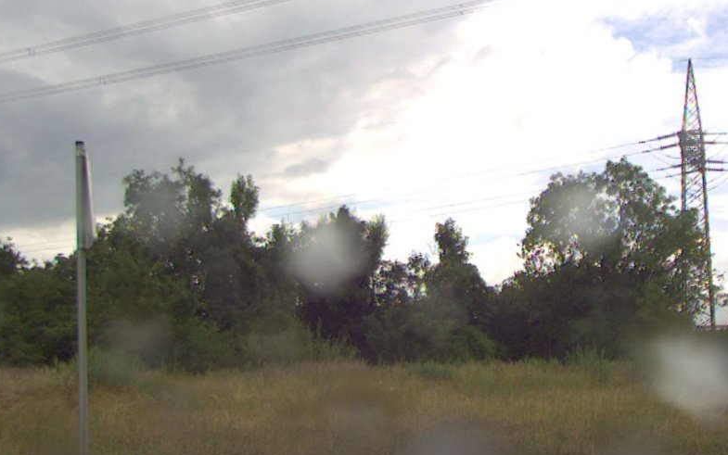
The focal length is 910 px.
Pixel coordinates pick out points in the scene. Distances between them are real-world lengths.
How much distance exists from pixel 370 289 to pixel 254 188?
28.4 ft

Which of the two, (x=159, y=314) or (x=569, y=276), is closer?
(x=159, y=314)

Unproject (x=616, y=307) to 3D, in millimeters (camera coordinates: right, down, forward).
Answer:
(15478, 4685, 55742)

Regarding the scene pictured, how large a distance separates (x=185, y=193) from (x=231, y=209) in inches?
216

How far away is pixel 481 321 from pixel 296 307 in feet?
56.4

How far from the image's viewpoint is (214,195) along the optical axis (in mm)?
44532

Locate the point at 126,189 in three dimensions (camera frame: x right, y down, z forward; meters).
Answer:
(-11.25, -1.71, 43.73)

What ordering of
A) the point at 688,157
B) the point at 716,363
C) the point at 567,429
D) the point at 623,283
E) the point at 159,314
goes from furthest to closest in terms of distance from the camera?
the point at 688,157 → the point at 623,283 → the point at 716,363 → the point at 159,314 → the point at 567,429

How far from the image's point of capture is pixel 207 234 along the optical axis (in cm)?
4246

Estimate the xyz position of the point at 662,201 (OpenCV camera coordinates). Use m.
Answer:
(18.76, -1.50, 57.74)

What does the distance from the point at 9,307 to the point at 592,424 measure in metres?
25.2

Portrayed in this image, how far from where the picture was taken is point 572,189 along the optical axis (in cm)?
5511

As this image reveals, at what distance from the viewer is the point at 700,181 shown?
75.8 m

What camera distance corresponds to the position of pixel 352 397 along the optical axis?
75.0 ft

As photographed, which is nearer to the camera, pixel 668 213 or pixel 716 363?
pixel 716 363

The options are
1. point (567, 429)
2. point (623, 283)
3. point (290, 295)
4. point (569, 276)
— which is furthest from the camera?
point (569, 276)

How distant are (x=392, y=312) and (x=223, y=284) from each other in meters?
9.08

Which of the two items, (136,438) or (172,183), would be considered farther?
(172,183)

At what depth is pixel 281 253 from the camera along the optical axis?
4690cm

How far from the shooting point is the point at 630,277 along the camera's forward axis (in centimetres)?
5606

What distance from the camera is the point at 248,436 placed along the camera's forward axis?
1364cm

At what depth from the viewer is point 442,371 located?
30874 mm

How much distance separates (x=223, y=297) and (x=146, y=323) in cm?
784
